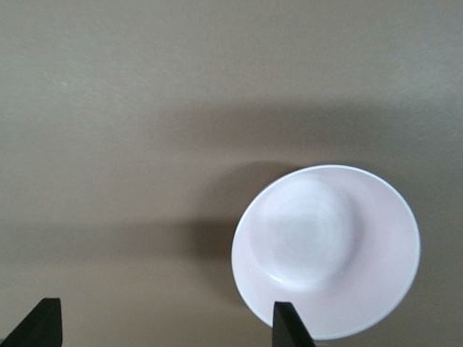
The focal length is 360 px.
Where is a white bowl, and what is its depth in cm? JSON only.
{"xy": [327, 242], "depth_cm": 26.7}
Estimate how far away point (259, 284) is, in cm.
26.0
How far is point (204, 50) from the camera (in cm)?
24.6
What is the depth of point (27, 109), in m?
0.257
